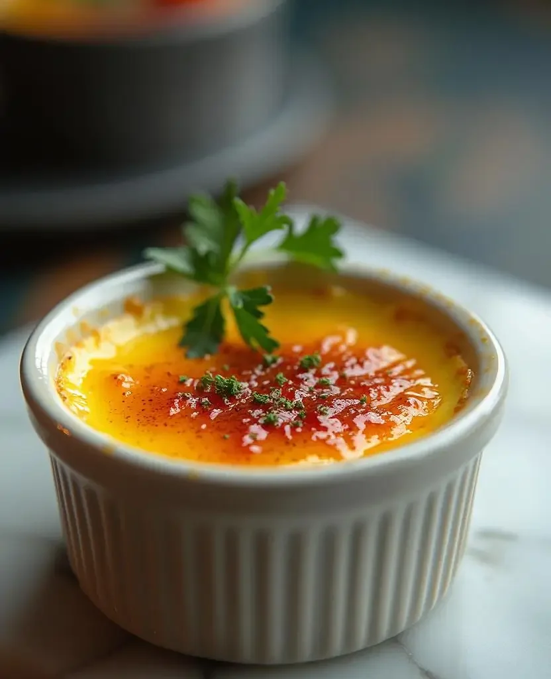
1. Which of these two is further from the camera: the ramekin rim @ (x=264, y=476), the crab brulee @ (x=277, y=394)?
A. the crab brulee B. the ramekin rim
A
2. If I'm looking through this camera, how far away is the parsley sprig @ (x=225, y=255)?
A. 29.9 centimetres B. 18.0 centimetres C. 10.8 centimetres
A
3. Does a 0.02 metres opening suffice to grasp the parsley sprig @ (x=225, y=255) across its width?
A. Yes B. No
B
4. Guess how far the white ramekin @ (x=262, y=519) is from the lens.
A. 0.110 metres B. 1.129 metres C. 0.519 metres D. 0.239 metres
D
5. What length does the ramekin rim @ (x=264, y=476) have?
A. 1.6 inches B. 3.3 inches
B
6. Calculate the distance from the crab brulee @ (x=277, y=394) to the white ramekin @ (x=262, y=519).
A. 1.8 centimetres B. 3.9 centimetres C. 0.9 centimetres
B
